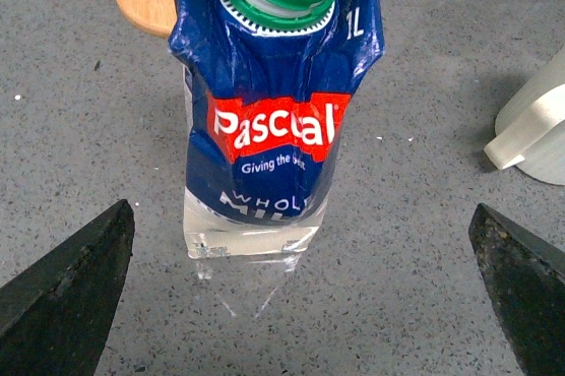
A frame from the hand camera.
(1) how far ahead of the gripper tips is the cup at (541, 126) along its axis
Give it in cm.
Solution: 13.0
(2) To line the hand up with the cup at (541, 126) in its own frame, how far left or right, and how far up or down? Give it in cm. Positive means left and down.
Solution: (-15.4, 4.3)
